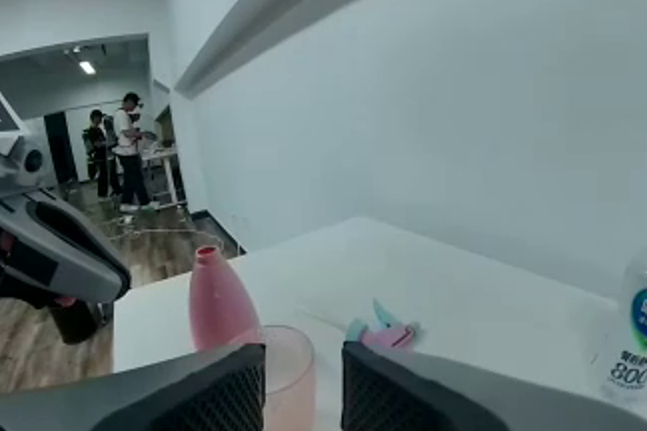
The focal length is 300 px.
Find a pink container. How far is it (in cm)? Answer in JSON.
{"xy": [222, 314], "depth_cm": 30.7}
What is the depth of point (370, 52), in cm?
70.6
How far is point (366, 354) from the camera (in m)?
0.10
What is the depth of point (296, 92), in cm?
107.8
